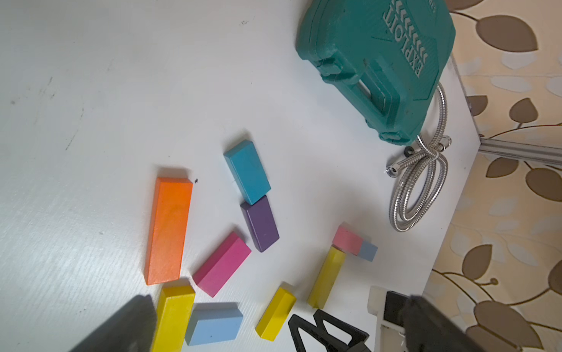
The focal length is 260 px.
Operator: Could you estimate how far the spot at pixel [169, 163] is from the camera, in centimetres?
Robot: I'd estimate 22.9 cm.
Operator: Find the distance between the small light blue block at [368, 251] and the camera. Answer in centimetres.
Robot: Around 45.7 cm.
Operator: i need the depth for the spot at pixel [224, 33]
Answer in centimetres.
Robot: 22.9 cm, roughly.
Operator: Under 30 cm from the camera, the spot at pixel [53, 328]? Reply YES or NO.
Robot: YES
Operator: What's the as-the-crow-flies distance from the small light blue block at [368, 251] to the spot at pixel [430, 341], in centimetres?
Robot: ~39.7 cm
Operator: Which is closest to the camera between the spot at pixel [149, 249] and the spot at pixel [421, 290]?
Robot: The spot at pixel [149, 249] is nearer the lens.
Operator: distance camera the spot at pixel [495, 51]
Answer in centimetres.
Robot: The depth is 50.1 cm.
